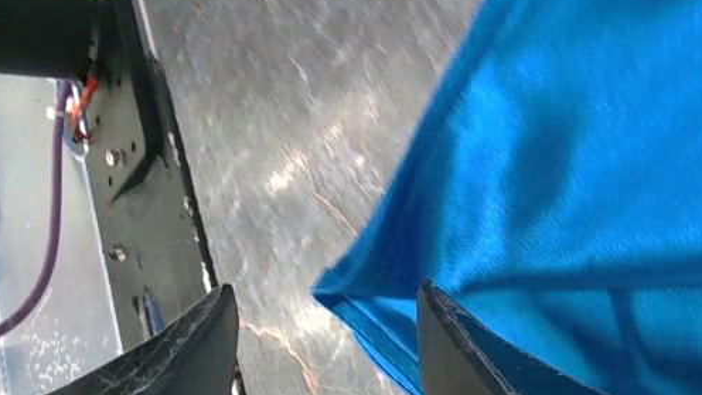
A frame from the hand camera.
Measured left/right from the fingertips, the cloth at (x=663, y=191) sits 2.7 inches to the right.
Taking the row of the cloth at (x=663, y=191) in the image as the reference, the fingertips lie below it.
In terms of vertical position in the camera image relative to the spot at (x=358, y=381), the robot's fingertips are further up.
